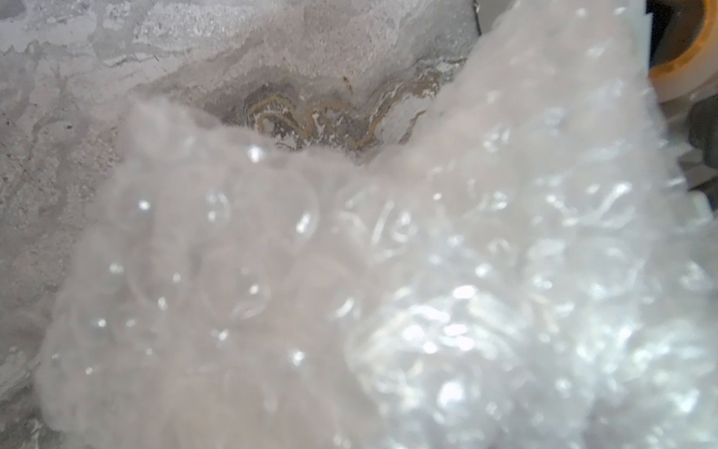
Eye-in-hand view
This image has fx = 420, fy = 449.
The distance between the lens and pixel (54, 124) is 0.123 meters.
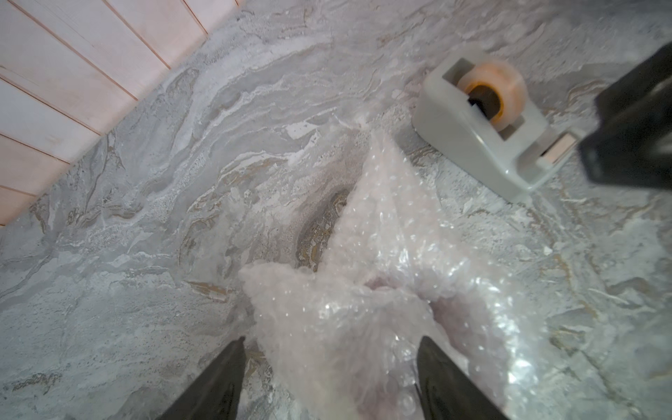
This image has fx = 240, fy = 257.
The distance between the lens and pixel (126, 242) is 0.275 meters.
